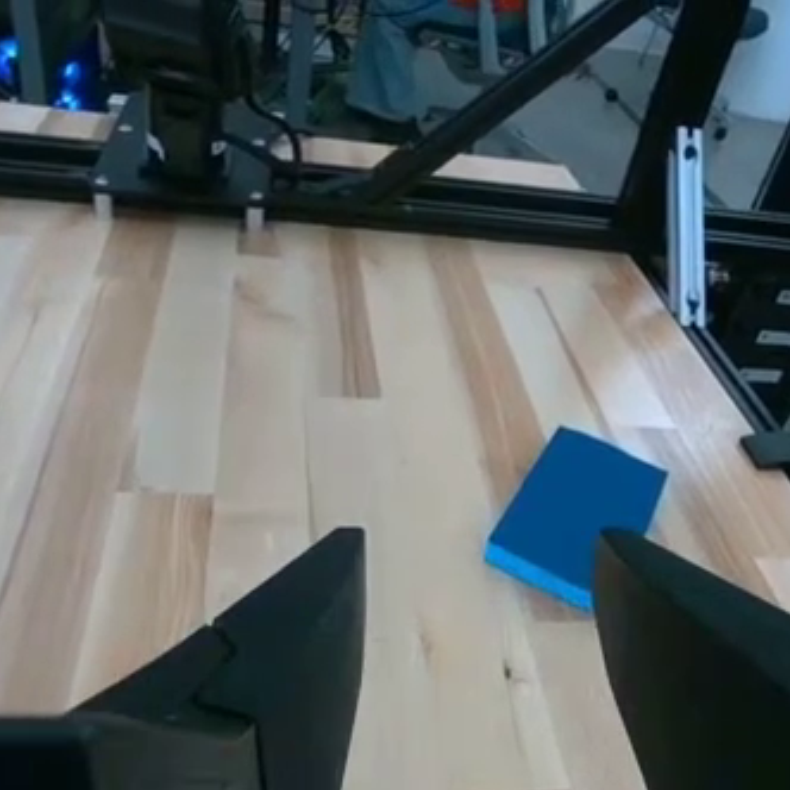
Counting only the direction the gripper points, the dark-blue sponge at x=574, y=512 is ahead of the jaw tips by 0.237 m.
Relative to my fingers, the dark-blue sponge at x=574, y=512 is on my right.
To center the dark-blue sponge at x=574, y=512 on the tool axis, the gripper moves 0.065 m to the right and 0.106 m down.
